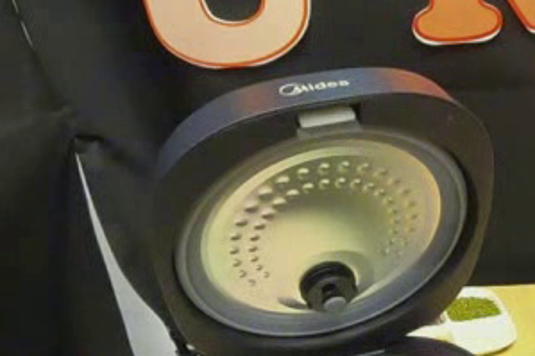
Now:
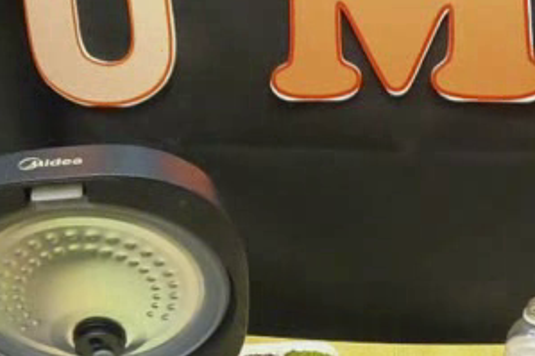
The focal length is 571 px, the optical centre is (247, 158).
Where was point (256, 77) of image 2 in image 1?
[393, 26]
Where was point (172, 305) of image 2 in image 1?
[409, 239]
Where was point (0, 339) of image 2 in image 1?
[223, 299]
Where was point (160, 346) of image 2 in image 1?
[383, 288]
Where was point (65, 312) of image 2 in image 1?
[295, 260]
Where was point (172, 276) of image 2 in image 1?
[416, 206]
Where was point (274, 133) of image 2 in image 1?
hidden
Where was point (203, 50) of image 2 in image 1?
[330, 5]
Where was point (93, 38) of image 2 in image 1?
out of view
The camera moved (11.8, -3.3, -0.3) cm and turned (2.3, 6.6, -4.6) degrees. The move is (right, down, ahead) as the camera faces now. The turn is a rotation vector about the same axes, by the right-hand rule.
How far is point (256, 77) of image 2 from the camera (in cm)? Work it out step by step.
Same point in image 1: (393, 26)
Lens distortion: too large to triangulate
Depth ≈ 75.7 cm
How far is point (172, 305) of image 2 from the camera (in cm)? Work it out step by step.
Same point in image 1: (409, 239)
Lens distortion: too large to triangulate
Depth ≈ 40.4 cm
